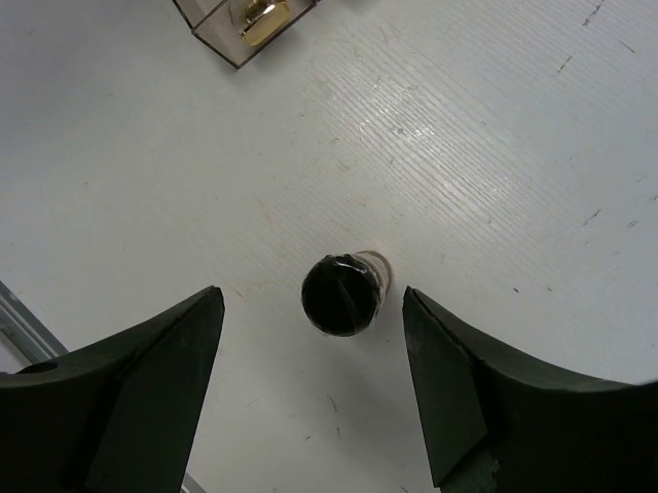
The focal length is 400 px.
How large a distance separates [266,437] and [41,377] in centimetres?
29.6

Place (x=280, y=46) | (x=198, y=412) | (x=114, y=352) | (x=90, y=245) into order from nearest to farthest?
1. (x=114, y=352)
2. (x=198, y=412)
3. (x=280, y=46)
4. (x=90, y=245)

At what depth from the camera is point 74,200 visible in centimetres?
35.7

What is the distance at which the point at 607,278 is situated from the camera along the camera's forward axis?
26.9cm

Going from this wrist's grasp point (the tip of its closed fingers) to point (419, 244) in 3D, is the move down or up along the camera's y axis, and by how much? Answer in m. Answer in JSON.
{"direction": "up", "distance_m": 0.022}

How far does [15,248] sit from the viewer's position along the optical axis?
375 millimetres

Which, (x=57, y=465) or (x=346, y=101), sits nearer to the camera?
(x=57, y=465)

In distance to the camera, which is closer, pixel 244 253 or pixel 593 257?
pixel 593 257

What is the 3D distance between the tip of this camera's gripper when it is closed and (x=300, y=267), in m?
0.17

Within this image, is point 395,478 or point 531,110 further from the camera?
point 395,478

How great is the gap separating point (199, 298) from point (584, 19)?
301 mm

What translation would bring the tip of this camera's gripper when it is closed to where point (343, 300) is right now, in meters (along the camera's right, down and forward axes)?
(0.014, 0.007, 0.051)

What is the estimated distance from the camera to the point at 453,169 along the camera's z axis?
0.29m

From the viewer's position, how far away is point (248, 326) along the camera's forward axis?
32.8 centimetres

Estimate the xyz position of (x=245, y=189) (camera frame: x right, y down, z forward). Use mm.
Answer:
(-67, -50, 321)

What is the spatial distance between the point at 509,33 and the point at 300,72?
0.15m

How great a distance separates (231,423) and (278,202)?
0.19 m

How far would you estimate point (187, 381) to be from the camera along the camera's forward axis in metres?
0.11

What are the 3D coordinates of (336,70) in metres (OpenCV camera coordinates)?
(0.006, -0.137, 0.300)

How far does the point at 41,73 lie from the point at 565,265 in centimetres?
46.0

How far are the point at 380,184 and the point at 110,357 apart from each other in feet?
0.80

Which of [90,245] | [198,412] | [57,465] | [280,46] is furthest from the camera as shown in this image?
[90,245]

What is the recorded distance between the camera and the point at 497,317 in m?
0.29

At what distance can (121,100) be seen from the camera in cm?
34.1

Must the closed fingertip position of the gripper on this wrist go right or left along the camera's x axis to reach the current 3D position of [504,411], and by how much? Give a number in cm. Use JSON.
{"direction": "right", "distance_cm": 3.5}

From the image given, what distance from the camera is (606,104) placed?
263 millimetres

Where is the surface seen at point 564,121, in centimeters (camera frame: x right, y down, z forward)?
(15.9, -8.9, 26.9)
